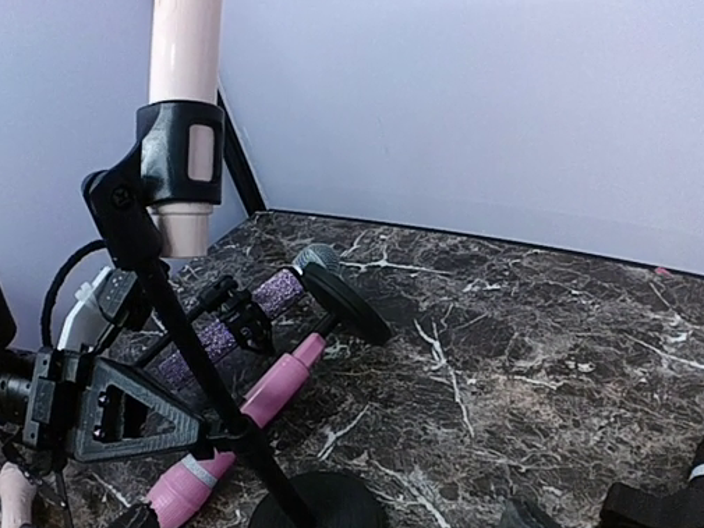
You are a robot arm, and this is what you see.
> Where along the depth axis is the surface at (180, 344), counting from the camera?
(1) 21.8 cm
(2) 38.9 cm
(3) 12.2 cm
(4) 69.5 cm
1
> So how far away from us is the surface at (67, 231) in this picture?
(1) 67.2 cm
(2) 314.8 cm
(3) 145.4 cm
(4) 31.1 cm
1
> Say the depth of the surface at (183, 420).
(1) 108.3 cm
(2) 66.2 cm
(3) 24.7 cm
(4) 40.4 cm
3
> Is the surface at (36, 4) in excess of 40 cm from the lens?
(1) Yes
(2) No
1
